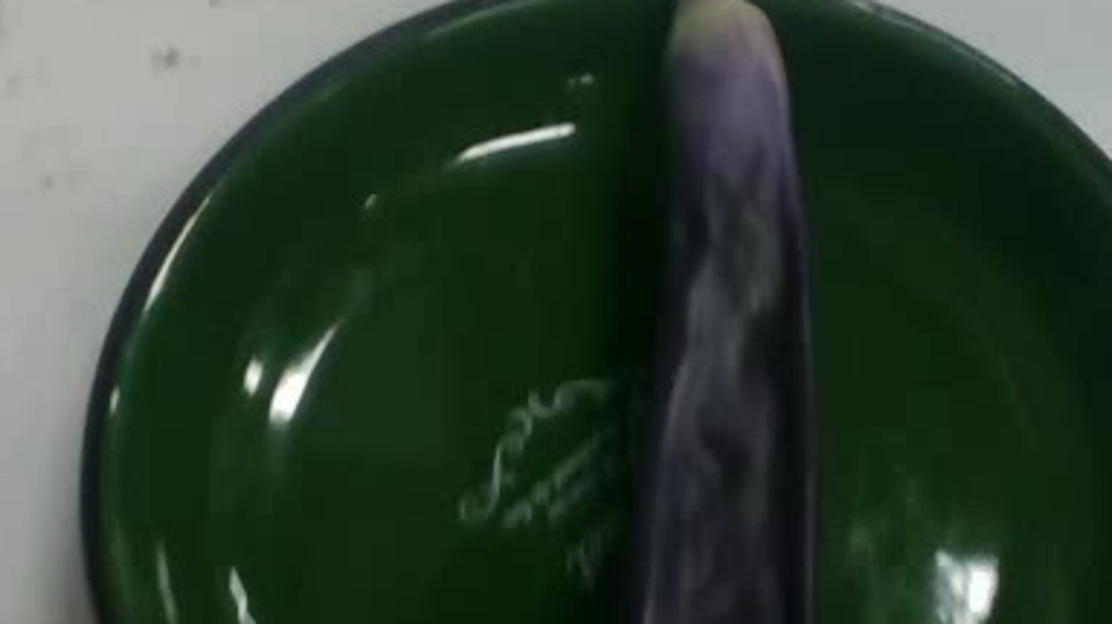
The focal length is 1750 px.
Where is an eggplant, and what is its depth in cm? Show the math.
Location: (724, 535)
Edges: (649, 428), (812, 434)
Size in the image = sqrt((812 - 649)**2 + (434 - 428)**2) = 163 px
Physical size ~ 3.0 cm
Depth = focal length * physical size / size in the image = 1750 * 3.0 / 163 = 32.2 cm
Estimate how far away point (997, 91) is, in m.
0.377
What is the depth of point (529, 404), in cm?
37.8
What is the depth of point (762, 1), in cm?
38.5
